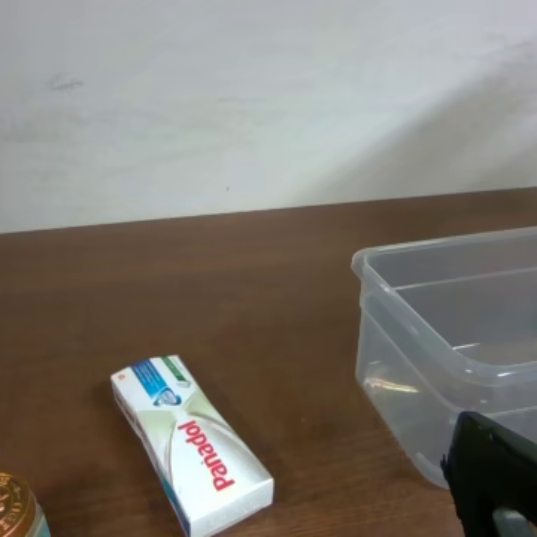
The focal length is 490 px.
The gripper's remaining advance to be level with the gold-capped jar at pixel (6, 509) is 7 centimetres.
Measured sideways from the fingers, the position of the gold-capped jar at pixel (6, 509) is 9 centimetres left.
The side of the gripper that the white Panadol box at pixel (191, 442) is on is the left.
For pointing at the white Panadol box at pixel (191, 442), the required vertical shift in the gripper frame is down.
